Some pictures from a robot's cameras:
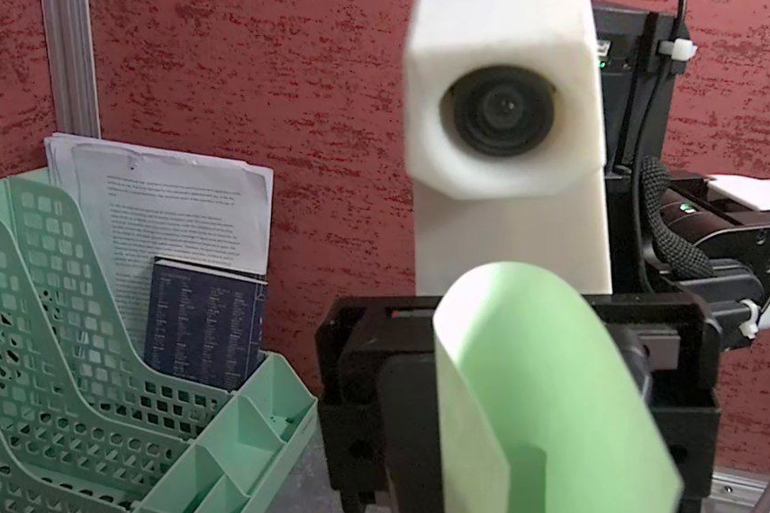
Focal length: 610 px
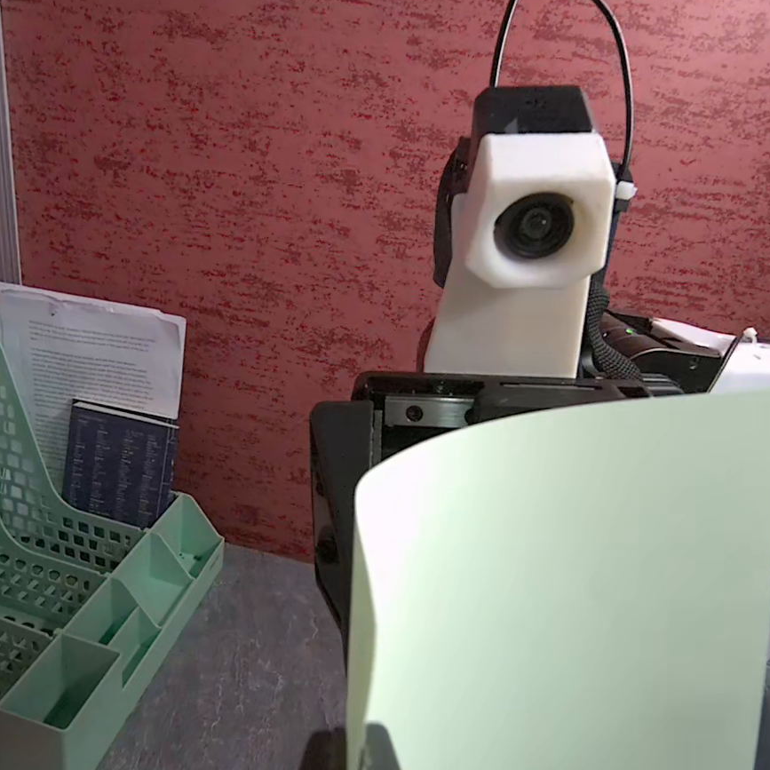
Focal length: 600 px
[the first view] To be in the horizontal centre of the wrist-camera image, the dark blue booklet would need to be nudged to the right.
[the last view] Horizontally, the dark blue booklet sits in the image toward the left.
